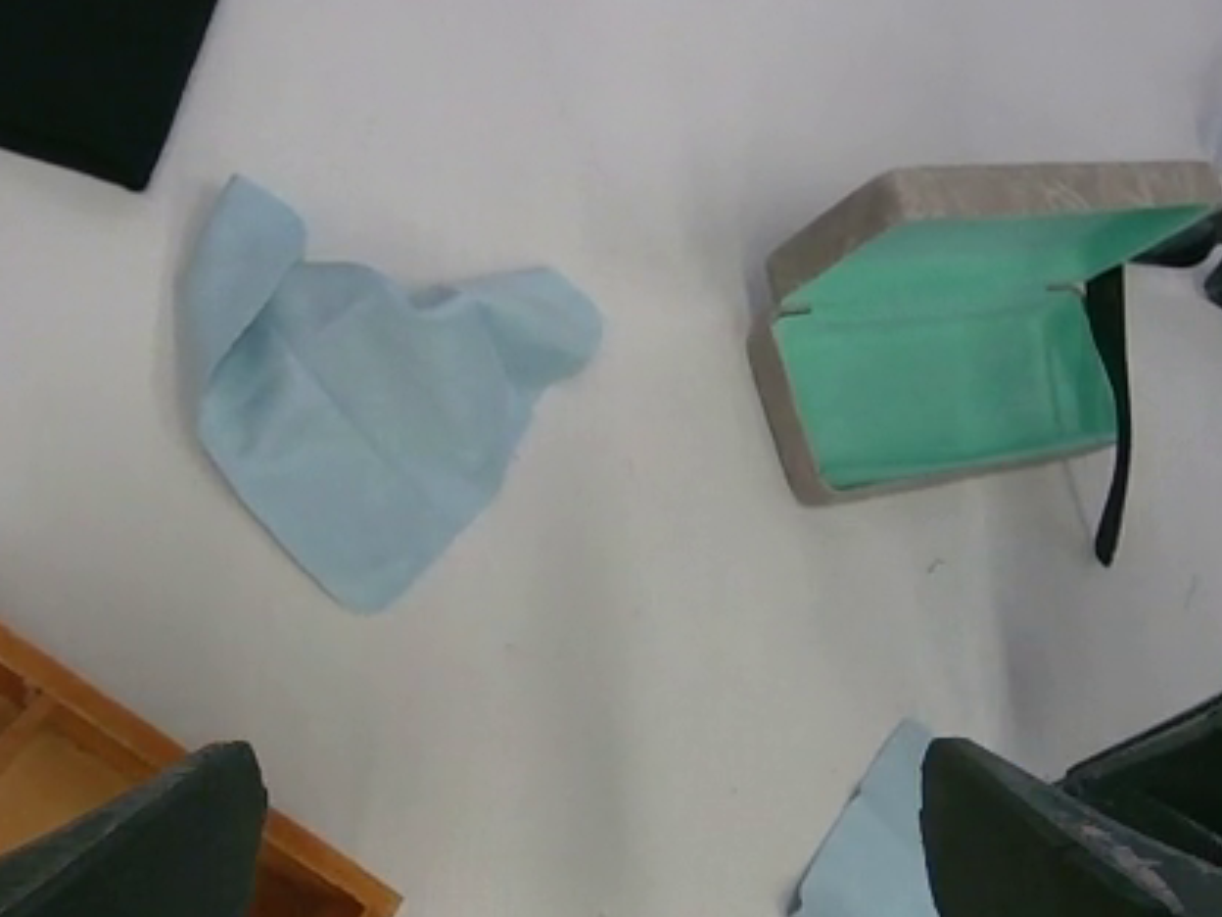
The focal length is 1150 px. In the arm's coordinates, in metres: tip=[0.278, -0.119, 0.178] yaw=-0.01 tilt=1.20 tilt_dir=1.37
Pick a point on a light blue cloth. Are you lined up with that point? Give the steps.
Light blue cloth: at (365, 407)
Spot straight below the gripper: (353, 839)
Gap right in the picture ~ 0.006 m
Gap up in the picture ~ 0.119 m
Picture right, in the arm's axes = (cos(yaw), sin(yaw)) = (cos(-0.01), sin(-0.01)) = (1.000, -0.010)
Picture up, in the arm's axes = (-sin(yaw), cos(yaw)) = (0.010, 1.000)
Move = gap right * picture right + gap up * picture up = 0.006 * (1.000, -0.010) + 0.119 * (0.010, 1.000) = (0.007, 0.119) m
Goal = tip + move = (0.278, -0.119) + (0.007, 0.119) = (0.285, 0.000) m
Length of the move = sqrt(0.007**2 + 0.119**2) = 0.119 m
Lined up (within 0.02 m)? 0.119 >= 0.02, so no
